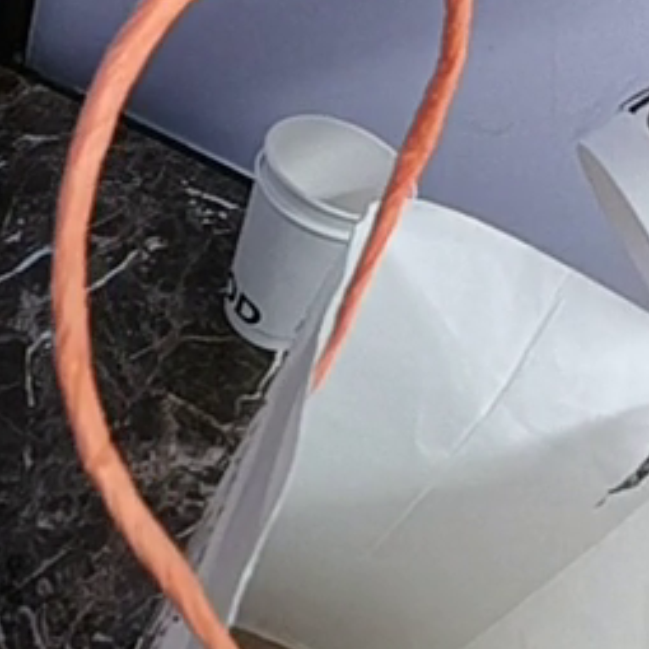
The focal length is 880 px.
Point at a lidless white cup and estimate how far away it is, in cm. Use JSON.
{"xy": [324, 169], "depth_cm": 45.3}
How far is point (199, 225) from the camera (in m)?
0.588
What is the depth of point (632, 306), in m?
0.209
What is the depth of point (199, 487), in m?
0.464
